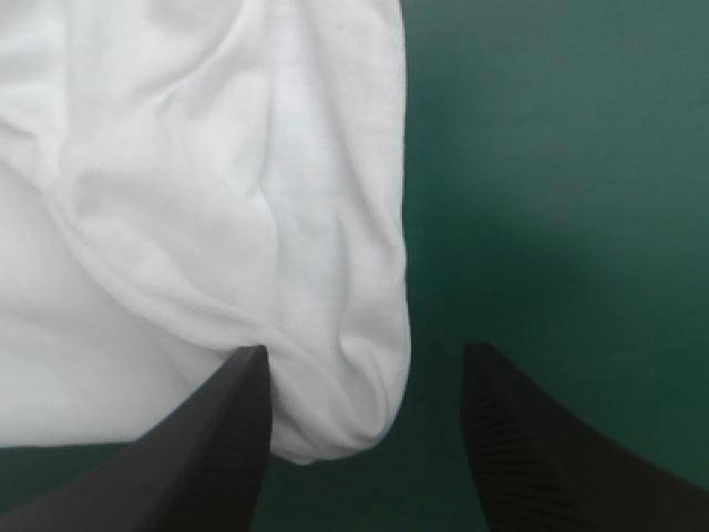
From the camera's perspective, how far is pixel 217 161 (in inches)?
4.95

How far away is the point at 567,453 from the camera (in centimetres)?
7.6

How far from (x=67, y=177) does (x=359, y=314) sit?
2.81 inches

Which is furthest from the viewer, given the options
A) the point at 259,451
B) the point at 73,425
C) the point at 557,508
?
the point at 73,425

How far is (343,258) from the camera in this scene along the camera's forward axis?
13.6cm

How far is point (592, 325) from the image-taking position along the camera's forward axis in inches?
5.46

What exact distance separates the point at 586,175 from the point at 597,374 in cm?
5.1

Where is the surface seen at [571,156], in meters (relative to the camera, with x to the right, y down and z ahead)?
(0.051, -0.020, 0.130)

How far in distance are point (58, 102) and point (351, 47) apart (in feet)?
0.214

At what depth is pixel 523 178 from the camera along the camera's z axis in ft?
0.432

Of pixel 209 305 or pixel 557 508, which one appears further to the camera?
pixel 209 305

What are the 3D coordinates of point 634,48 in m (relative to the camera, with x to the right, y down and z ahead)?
(0.063, -0.043, 0.123)

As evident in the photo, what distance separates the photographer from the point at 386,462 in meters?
0.152

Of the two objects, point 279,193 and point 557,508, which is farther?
point 279,193

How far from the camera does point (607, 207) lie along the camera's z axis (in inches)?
5.19

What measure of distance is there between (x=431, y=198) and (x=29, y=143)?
0.091 meters

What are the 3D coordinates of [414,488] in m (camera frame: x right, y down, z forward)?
(0.017, 0.069, 0.153)

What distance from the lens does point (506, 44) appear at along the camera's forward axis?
126 mm

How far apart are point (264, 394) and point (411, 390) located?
0.047m

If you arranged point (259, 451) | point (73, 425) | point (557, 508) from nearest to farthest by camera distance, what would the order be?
1. point (557, 508)
2. point (259, 451)
3. point (73, 425)

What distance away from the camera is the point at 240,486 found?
3.89 inches

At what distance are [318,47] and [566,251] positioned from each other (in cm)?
7.7

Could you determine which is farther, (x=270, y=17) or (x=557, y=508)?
(x=270, y=17)
